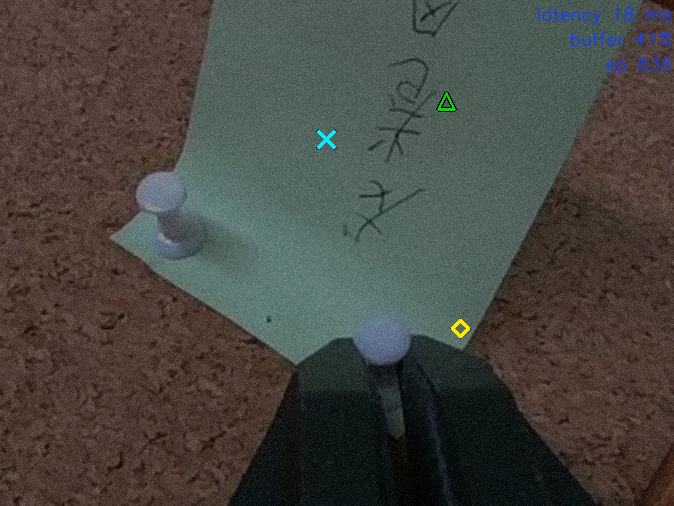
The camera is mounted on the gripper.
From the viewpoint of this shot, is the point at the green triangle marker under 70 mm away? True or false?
false

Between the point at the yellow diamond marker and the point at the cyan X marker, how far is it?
~30 mm

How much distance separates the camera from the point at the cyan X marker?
~108 mm

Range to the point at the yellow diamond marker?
~109 mm

